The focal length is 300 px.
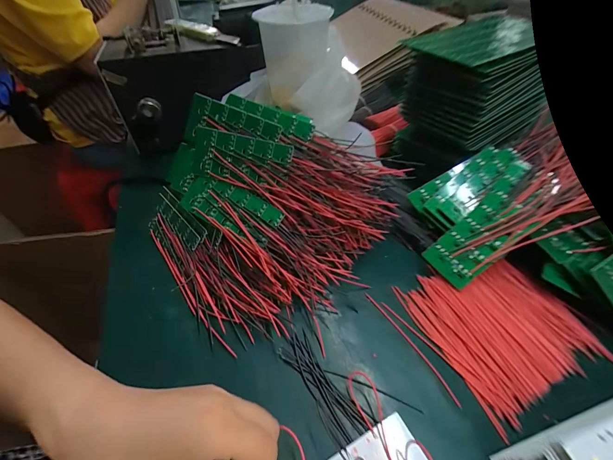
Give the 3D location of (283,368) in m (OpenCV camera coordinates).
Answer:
(-0.020, 0.117, 0.254)

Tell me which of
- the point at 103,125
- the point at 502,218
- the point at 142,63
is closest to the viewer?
the point at 502,218

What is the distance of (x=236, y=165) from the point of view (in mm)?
305

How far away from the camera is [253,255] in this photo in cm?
29.4

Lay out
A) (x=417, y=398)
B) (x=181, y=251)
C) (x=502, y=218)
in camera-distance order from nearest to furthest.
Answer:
(x=417, y=398), (x=502, y=218), (x=181, y=251)

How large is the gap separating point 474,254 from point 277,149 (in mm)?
217

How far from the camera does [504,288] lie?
0.289m

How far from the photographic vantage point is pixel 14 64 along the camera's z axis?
0.663 meters

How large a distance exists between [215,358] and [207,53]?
381mm

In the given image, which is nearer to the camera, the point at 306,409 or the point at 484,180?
the point at 306,409

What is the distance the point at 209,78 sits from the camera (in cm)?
48.3

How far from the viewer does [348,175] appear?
301 millimetres

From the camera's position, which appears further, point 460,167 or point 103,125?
point 103,125

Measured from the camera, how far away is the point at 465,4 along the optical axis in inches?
30.96

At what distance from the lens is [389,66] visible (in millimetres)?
592

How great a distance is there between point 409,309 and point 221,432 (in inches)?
7.55

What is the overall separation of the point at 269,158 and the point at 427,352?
229mm

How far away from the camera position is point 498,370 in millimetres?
242

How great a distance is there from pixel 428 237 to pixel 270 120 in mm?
213

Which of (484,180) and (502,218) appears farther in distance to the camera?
(484,180)

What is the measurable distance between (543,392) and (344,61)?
0.607m

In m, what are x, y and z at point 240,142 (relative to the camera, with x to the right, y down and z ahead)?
(-0.066, -0.088, 0.304)

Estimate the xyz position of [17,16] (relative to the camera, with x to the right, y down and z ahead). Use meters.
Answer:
(-0.557, -0.410, 0.583)
